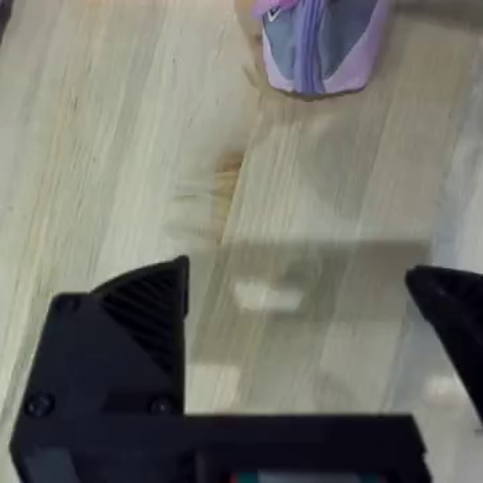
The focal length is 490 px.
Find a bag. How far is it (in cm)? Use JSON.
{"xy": [322, 34], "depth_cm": 29.6}
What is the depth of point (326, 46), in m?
0.304
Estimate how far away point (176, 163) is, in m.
0.378
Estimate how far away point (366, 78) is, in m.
0.338
